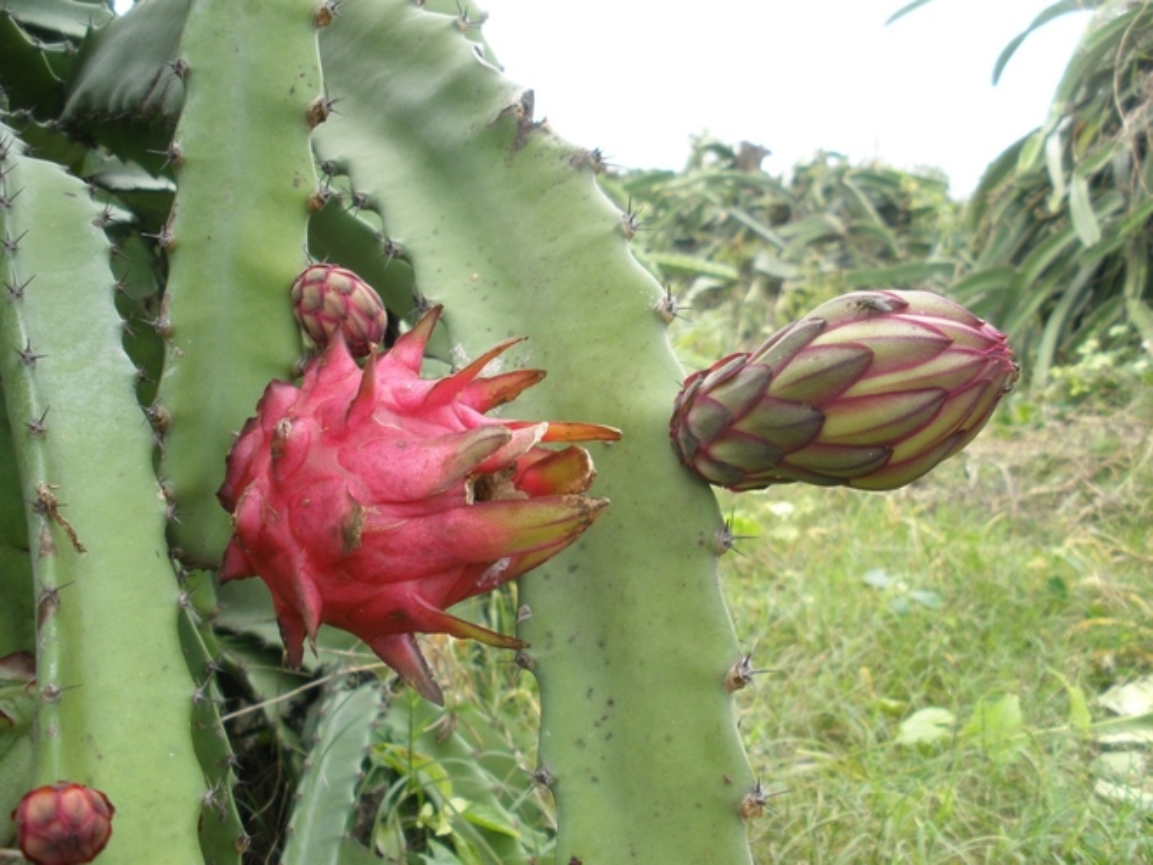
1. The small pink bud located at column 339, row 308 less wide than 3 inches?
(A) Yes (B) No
A
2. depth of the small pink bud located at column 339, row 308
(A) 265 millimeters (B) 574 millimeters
B
